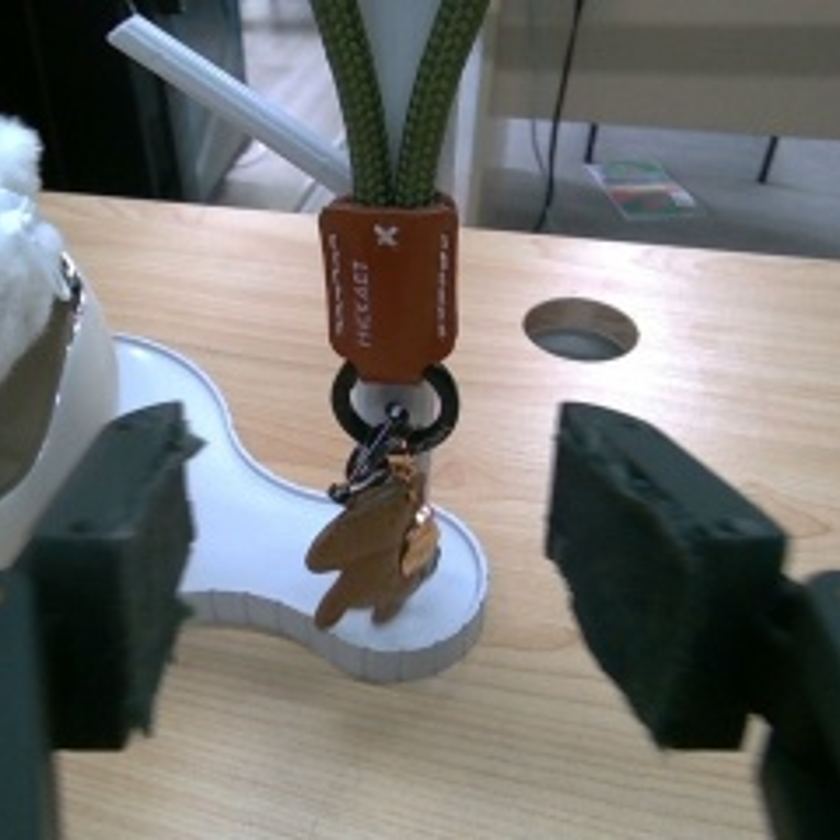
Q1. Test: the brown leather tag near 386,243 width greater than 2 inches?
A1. no

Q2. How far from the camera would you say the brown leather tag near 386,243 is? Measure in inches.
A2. Depth: 5.5 inches.

